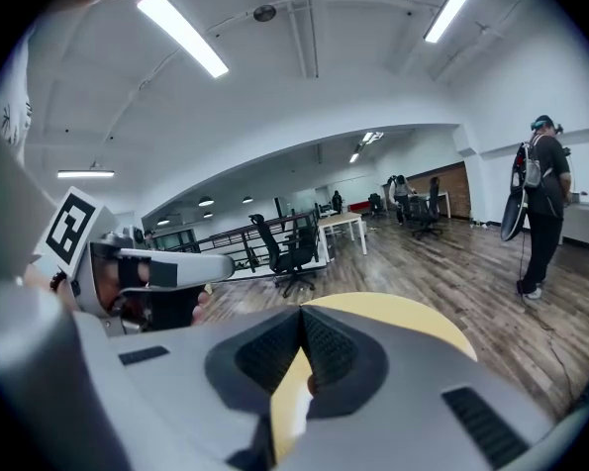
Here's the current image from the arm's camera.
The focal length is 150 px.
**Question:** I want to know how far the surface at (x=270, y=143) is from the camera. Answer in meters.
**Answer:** 2.31 m

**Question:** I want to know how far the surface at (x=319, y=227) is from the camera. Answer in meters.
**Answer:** 2.64 m

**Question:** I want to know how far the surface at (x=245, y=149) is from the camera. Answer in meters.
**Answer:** 2.37 m

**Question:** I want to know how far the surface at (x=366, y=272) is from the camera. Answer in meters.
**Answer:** 2.02 m

